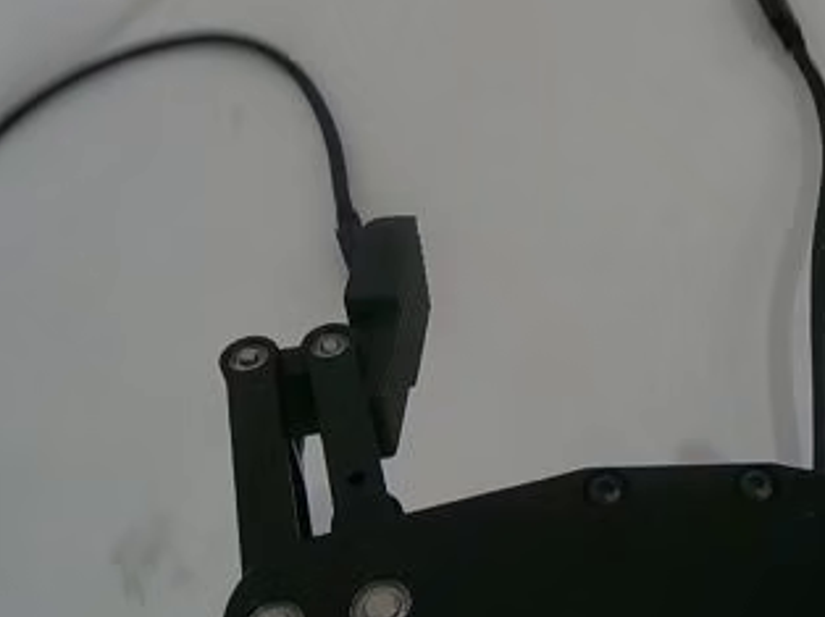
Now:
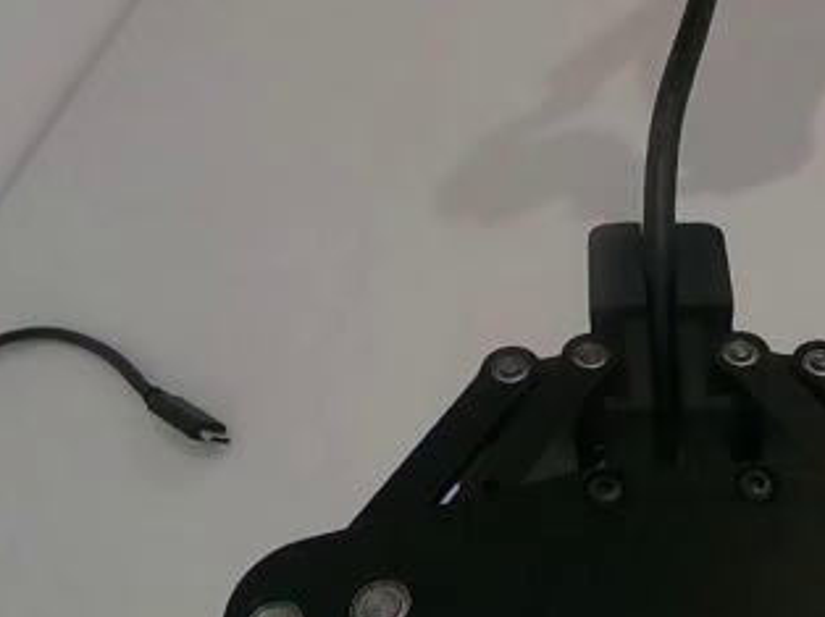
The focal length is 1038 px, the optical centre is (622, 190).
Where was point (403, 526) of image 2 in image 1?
on the gripper
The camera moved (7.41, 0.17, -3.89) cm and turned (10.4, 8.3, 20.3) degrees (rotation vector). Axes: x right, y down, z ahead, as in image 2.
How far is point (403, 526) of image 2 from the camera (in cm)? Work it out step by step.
Same point in image 1: it moves with the camera, so can't triangulate
Depth ≈ 12.1 cm
